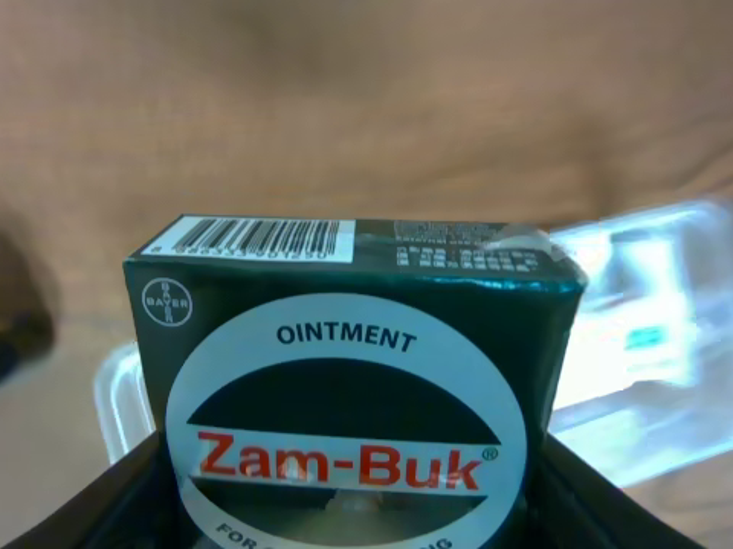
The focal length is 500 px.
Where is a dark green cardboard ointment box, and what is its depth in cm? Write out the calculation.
Location: (351, 342)
Edge pixels: (146, 380), (555, 389)
Span in the image = √((555 - 146)² + (389 - 380)²) = 409 px
Real span ≈ 5.8 cm
Depth = focal length × real span / span in the image = 500 × 5.8 / 409 = 7.1 cm
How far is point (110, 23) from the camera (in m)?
0.284
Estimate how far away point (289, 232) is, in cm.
7.7
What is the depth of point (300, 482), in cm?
7.5
